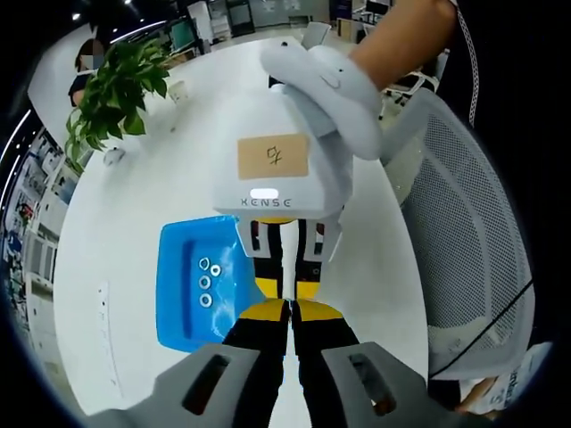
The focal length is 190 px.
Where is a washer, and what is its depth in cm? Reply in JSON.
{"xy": [205, 299], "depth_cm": 22.3}
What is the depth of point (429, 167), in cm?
24.4
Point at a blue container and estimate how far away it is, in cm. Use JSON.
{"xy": [187, 325], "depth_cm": 20.4}
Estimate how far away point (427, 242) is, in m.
0.252
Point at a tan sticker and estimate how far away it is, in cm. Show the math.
Pixel: (277, 155)
Endpoints: (238, 158), (307, 154)
Size in pixels = √((307 - 238)² + (158 - 154)²) = 69 px
Actual size ≈ 2.5 cm
Distance from the camera = focal length × actual size / size in pixels = 190 × 2.5 / 69 = 6.9 cm
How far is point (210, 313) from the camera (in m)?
0.213
